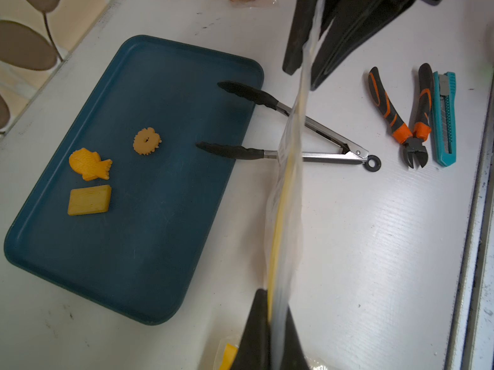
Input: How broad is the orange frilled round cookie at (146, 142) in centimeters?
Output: roughly 3.9 centimeters
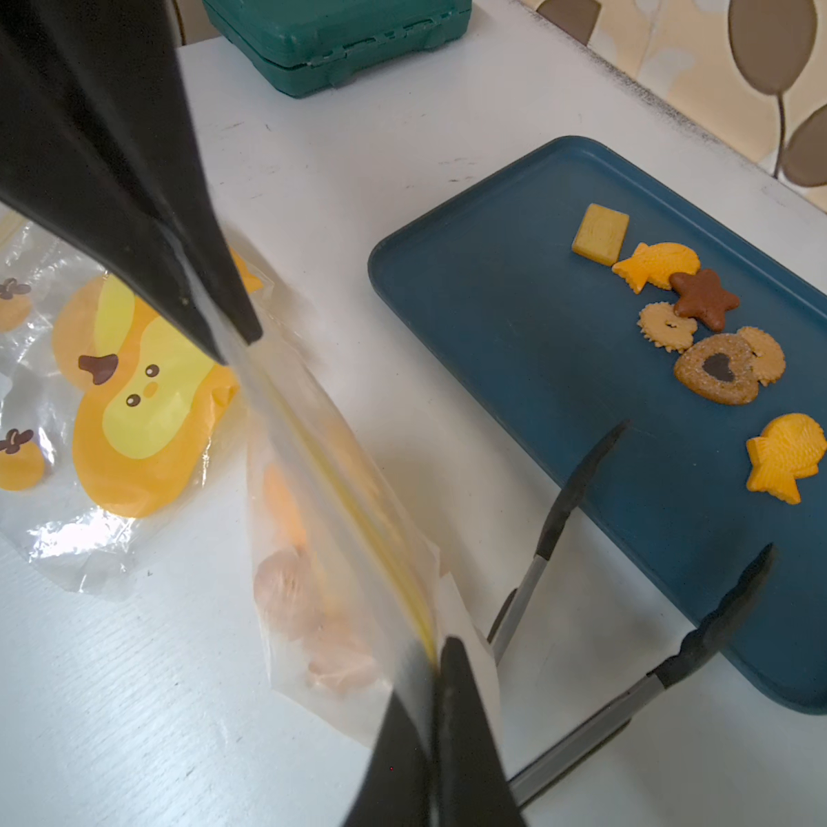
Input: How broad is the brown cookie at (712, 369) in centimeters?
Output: roughly 5.3 centimeters
